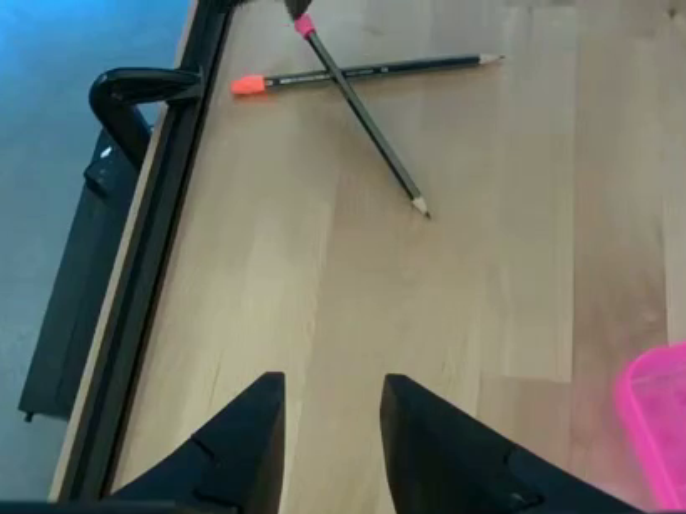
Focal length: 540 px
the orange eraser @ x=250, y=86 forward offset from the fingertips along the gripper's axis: 0.308 meters
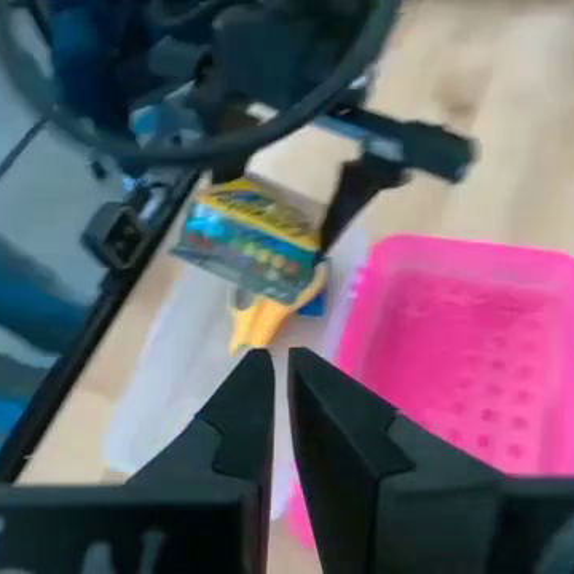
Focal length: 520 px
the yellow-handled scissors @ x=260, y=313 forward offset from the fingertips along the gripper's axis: 0.263 meters
